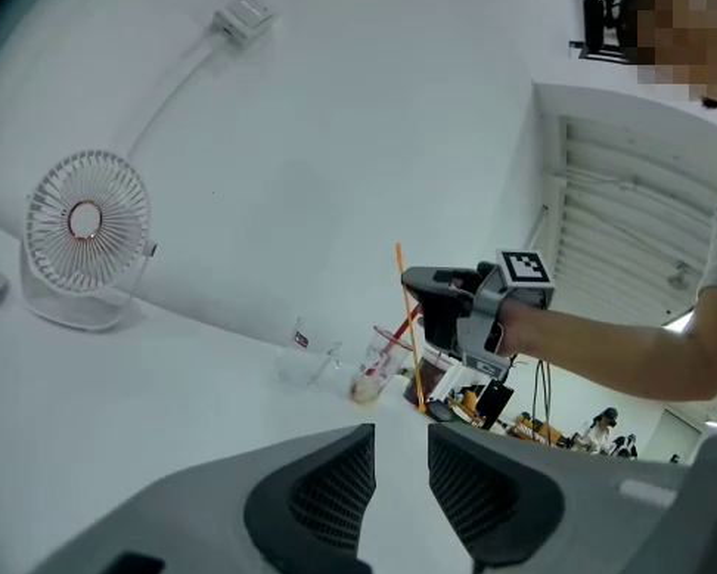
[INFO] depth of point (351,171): 21 inches
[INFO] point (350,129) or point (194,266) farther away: Point (350,129)
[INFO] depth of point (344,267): 24 inches
